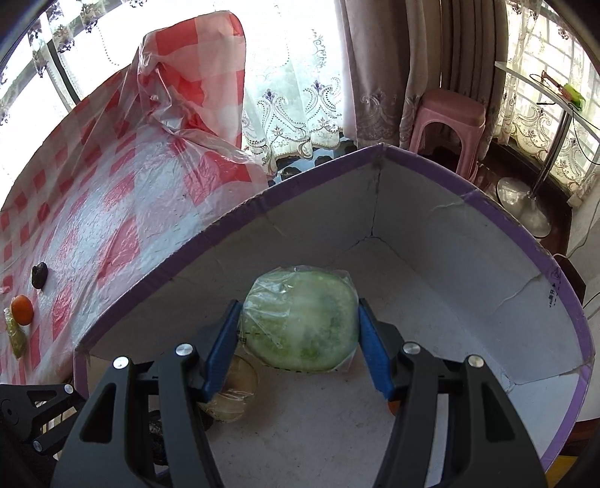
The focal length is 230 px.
line length the pink stool at (450, 124) to the red-checked plastic cloth at (112, 210)	39 inches
camera-nearest of the pink stool at (450, 124) and the red-checked plastic cloth at (112, 210)	the red-checked plastic cloth
depth at the surface at (455, 149)	40 inches
Euclidean distance the surface at (429, 233) to the surface at (387, 365)	6 inches
the surface at (387, 365)/the surface at (429, 233) farther from lens	the surface at (429, 233)
depth reading for the surface at (413, 159)	6 inches
the surface at (393, 296) distance to camera	8 inches
